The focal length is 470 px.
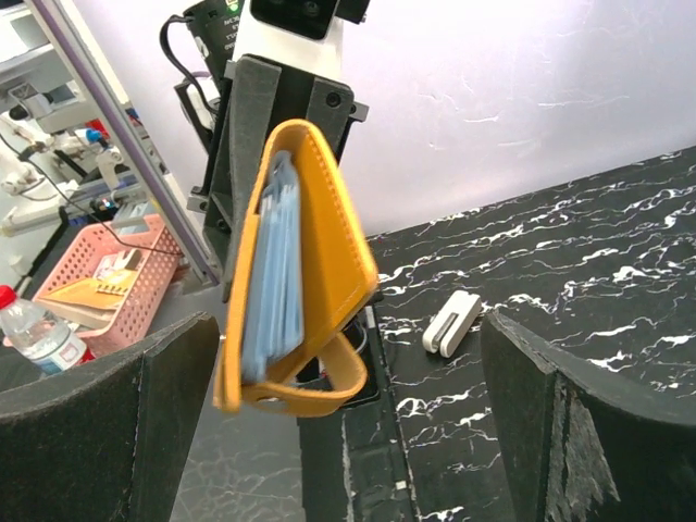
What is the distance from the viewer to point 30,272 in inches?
107.74

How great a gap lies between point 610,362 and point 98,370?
0.578 metres

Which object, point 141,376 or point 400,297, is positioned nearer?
point 141,376

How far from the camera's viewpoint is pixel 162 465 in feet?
0.365

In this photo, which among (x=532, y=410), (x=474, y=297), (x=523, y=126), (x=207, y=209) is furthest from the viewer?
(x=523, y=126)

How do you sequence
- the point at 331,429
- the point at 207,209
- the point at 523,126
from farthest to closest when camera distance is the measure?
the point at 523,126 → the point at 331,429 → the point at 207,209

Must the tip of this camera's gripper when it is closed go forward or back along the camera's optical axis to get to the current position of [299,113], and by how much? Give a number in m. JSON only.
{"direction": "forward", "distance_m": 0.106}

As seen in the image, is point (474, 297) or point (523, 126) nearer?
point (474, 297)

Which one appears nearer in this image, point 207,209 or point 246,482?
point 207,209

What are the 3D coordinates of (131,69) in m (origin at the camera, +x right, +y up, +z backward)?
(-0.323, 0.286, -0.718)

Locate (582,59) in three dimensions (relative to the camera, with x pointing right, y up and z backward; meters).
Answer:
(0.386, 0.332, -0.756)

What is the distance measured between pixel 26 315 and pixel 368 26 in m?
0.626

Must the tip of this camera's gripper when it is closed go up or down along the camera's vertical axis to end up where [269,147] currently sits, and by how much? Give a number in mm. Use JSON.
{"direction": "up", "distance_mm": 56}

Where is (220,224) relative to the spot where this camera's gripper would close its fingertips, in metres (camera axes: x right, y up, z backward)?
(-0.070, 0.039, -0.118)

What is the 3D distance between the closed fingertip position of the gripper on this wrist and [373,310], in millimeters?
581

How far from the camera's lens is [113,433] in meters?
0.090

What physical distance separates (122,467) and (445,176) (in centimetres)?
82.9

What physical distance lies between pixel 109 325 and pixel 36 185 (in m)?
0.764

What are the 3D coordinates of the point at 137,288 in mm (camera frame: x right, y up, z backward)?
(-362, -48, -828)

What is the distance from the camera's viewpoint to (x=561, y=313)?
24.18 inches

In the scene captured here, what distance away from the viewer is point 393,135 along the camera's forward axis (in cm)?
81.2

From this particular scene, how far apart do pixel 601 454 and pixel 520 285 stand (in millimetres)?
641

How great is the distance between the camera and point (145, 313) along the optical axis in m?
0.842

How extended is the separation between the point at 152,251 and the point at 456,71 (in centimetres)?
61.9

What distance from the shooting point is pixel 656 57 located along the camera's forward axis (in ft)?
2.503

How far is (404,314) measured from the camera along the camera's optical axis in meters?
0.697

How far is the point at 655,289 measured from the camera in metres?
0.599
